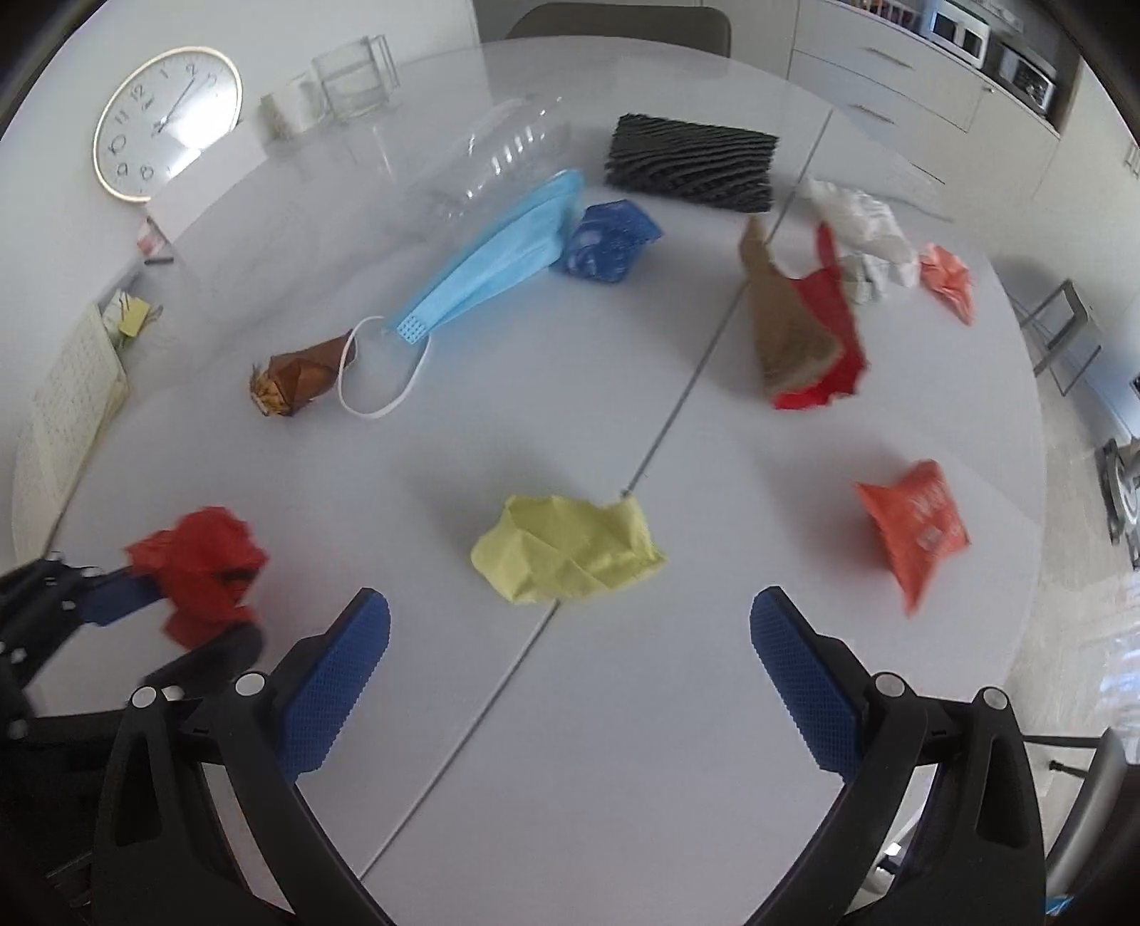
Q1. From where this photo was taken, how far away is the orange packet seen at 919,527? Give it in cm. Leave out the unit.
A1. 13.2

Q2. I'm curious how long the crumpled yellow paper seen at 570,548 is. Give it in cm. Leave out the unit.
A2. 6.5

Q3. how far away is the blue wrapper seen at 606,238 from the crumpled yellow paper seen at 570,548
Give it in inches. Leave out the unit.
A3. 6.1

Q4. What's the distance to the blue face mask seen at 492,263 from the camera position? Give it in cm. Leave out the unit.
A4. 19.3

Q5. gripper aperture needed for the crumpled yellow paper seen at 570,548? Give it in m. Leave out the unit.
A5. 0.037

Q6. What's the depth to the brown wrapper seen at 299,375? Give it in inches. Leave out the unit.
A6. 7.6

